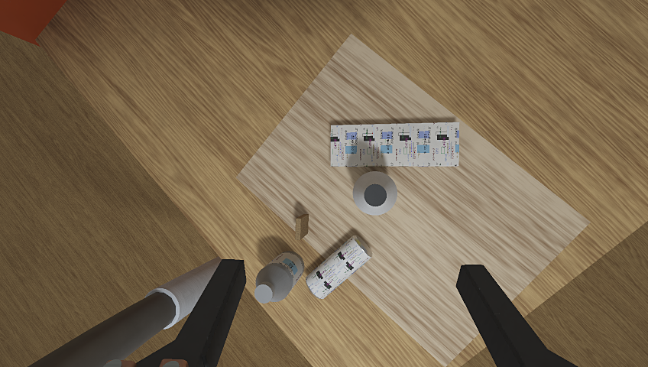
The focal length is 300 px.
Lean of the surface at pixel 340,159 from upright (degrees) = 90
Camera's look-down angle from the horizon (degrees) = 81
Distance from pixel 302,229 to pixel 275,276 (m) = 0.099
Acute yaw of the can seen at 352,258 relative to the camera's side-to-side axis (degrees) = 42
